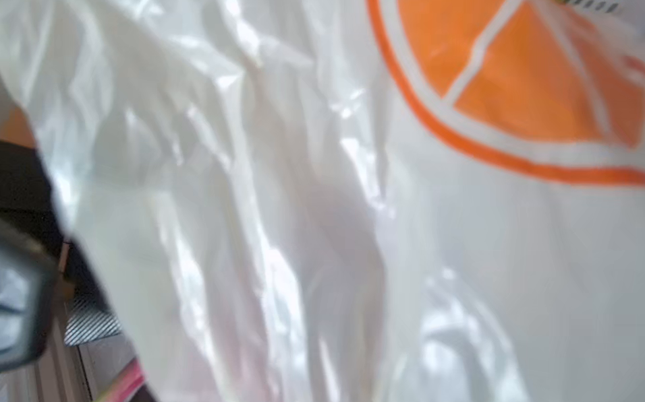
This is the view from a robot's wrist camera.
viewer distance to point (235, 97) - 6.1 cm.
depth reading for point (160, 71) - 6.3 cm.
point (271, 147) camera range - 6.2 cm.
